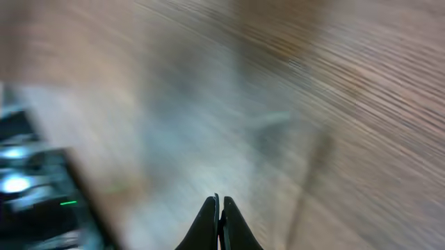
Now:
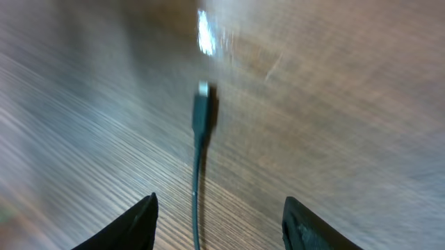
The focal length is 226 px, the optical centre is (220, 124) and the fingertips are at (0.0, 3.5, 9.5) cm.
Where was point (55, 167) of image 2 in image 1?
[161, 156]
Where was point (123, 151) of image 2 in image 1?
[219, 149]
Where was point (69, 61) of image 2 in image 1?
[186, 74]
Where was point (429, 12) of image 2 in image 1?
out of view
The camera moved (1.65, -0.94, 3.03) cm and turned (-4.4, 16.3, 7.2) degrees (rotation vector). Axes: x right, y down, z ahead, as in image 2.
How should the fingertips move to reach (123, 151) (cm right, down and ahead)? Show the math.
Match in image 1: (219, 149)
Lens distortion: small
Corrected for the turn = (219, 149) rotated by (4.4, -16.3, -7.2) degrees = (155, 136)
Parallax in x = 155 - 123 = 32 px
Pixels from centre = 155 - 220 = -65 px
Depth = (focal length * move right - pixels from centre * move ahead) / parallax = (226 * 1.65 - (-65) * 3.03) / 32 = (372.9 - (-196.95)) / 32 = 569.85 / 32 = 17.8 cm
Right of the camera = (x - centre x) * depth / focal length = (123 - 220) * 17.8 / 226 = -7.6 cm
Down from the camera = (y - centre y) * depth / focal length = (151 - 124) * 17.8 / 226 = 2.1 cm
From the fingertips = (right, down, depth) - fingertips = (-7.6, 2.1, 17.8) - (0.0, 3.5, 9.5) = (-7.6, -1.4, 8.3) cm
Would closing now pinch that exact spot? no
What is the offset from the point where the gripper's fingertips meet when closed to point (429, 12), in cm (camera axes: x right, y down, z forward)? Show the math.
Match in image 1: out of view, so can't triangulate
Depth by eye ~ 10.2 cm
Right of the camera = (x - centre x) * depth / focal length = (429 - 220) * 10.2 / 226 = 9.4 cm
Down from the camera = (y - centre y) * depth / focal length = (12 - 124) * 10.2 / 226 = -5.1 cm
From the fingertips = (right, down, depth) - fingertips = (9.4, -5.1, 10.2) - (0.0, 3.5, 9.5) = (9.4, -8.6, 0.7) cm
Would closing now pinch that exact spot? no
